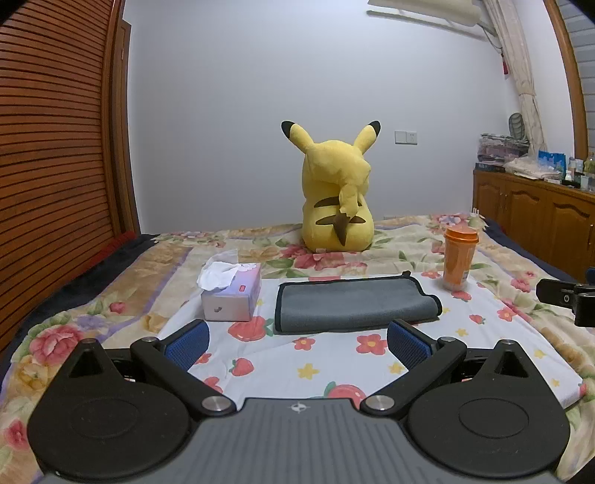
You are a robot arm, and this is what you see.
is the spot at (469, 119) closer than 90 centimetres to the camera no
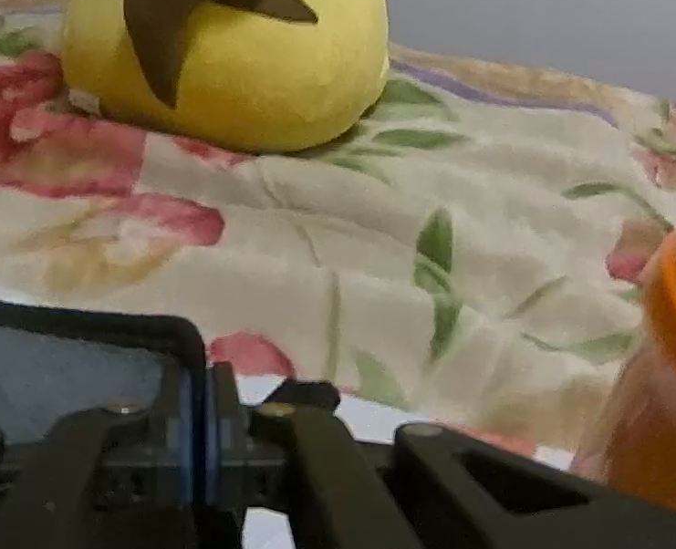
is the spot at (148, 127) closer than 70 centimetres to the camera yes
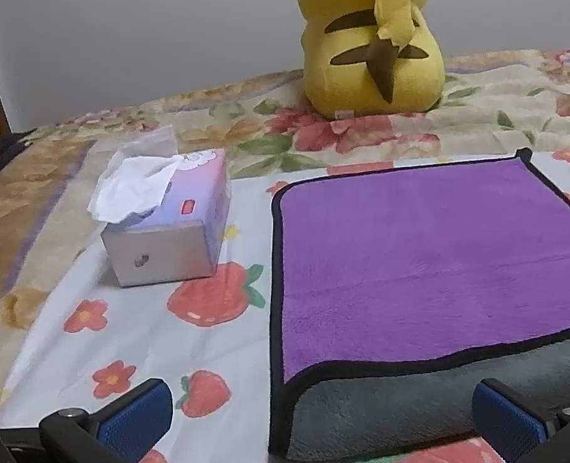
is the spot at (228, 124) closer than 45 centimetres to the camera no
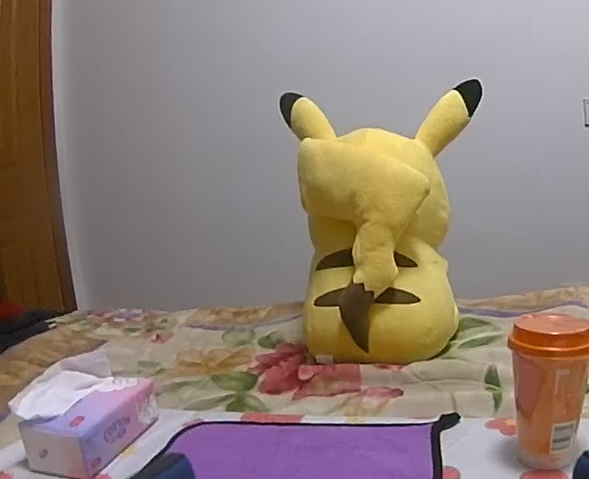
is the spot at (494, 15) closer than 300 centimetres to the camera yes
